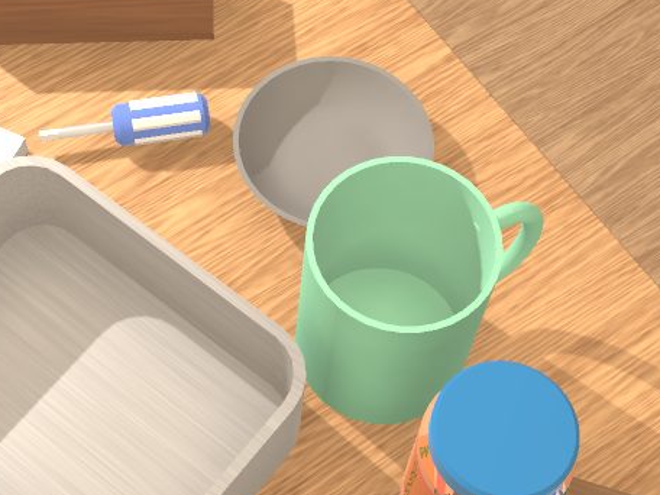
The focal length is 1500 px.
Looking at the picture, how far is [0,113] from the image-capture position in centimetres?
80.2

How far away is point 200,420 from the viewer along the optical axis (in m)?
0.729

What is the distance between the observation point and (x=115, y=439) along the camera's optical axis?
0.722m

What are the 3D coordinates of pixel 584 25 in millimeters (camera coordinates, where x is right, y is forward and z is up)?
(328, 1939, 287)

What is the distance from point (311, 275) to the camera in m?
0.649

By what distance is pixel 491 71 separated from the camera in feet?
6.231

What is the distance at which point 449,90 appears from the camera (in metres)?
0.826

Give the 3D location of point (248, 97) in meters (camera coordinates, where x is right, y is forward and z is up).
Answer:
(-0.043, 0.789, 0.079)

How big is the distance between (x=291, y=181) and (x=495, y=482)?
0.246m

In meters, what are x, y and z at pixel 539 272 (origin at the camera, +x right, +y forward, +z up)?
(0.108, 0.779, -0.013)

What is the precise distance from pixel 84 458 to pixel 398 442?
15.2 cm

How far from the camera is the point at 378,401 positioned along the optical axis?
0.709 m

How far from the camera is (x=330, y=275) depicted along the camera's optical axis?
0.756m

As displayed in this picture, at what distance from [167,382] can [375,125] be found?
0.601 ft

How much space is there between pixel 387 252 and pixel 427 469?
0.162 metres

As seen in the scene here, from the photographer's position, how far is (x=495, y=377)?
0.618 metres
